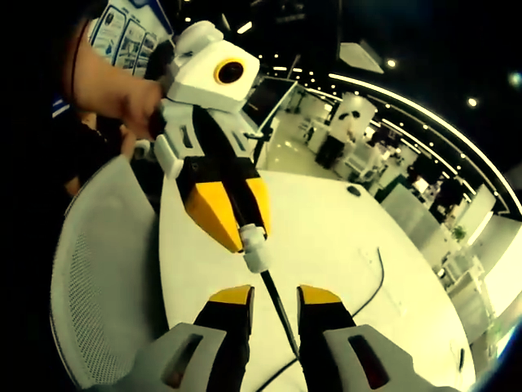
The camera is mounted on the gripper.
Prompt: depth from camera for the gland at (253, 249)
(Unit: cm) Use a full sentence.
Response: From where the picture was taken, the gland at (253, 249) is about 11.1 centimetres away.

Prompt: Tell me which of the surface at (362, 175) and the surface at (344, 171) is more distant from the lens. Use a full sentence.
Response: Looking at the surface at (362, 175) and the surface at (344, 171), the one further back is the surface at (344, 171).

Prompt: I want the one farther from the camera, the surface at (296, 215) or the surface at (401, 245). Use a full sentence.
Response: In terms of distance to the camera, between the surface at (296, 215) and the surface at (401, 245) the larger belongs to the surface at (401, 245).

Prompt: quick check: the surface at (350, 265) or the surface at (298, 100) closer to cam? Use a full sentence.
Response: Measured from the camera, the closer of the surface at (350, 265) and the surface at (298, 100) is the surface at (350, 265).

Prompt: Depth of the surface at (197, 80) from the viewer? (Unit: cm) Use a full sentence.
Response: The surface at (197, 80) is at a depth of 10.2 centimetres.

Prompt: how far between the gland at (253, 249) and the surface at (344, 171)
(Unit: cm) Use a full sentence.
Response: distance from the gland at (253, 249) to the surface at (344, 171) is roughly 364.4 centimetres

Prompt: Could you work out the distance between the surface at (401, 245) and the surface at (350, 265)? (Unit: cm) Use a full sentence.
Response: The surface at (401, 245) and the surface at (350, 265) sit about 51.7 centimetres from each other.

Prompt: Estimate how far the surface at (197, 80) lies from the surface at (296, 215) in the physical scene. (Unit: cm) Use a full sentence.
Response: In the real scene, the surface at (296, 215) and the surface at (197, 80) are separated by 49.4 centimetres, point to point.

